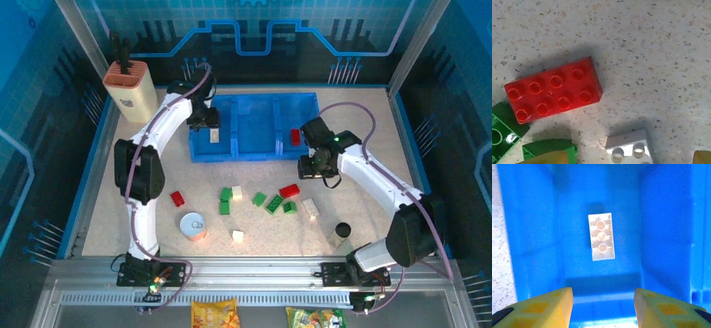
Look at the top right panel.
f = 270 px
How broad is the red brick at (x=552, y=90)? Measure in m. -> ~0.032m
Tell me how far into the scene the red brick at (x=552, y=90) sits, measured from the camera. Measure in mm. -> ~193mm
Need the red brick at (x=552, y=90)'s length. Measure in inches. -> ~2.6in
